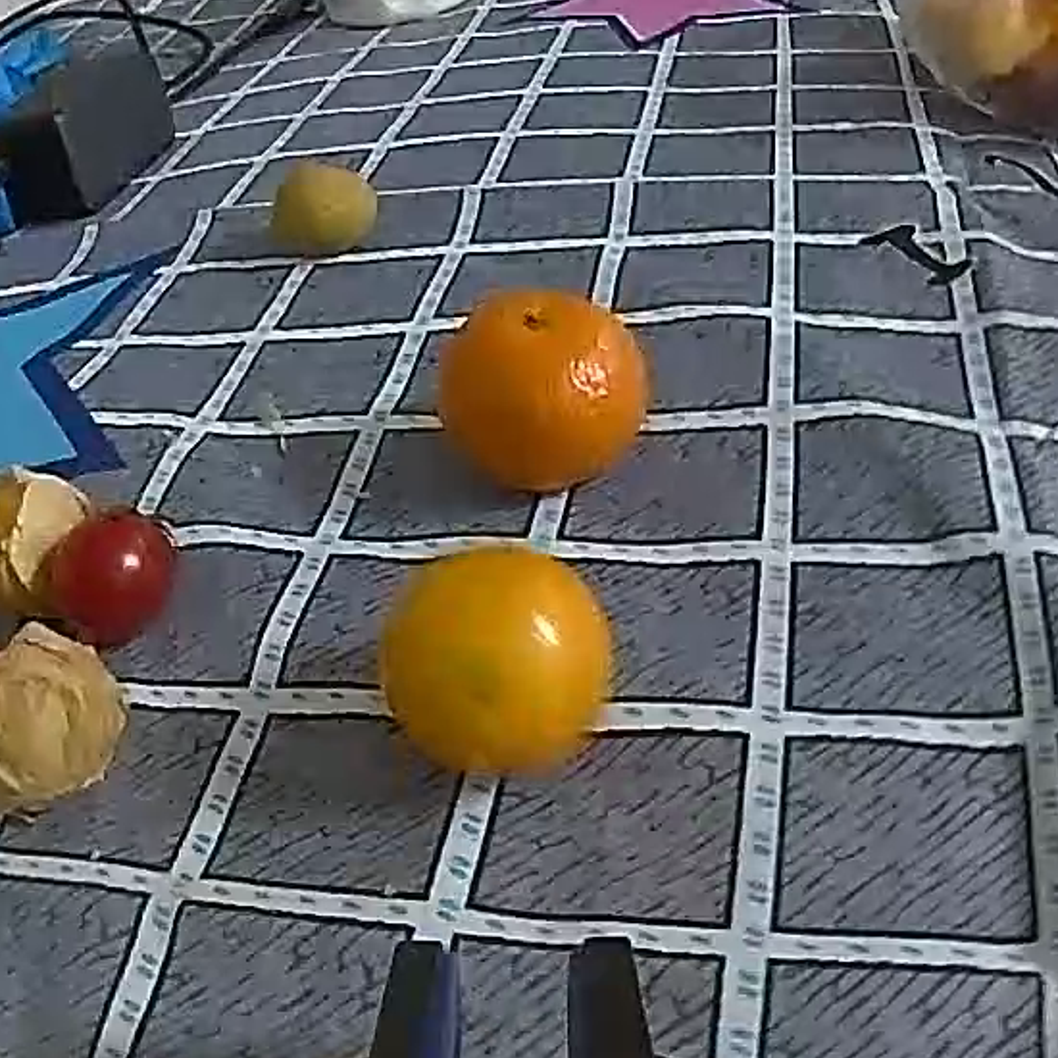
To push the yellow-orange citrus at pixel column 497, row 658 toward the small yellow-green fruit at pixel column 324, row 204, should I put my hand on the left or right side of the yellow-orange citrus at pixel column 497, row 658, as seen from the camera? right
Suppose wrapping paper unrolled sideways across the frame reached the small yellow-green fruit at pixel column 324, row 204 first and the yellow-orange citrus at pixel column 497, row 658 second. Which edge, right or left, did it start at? left
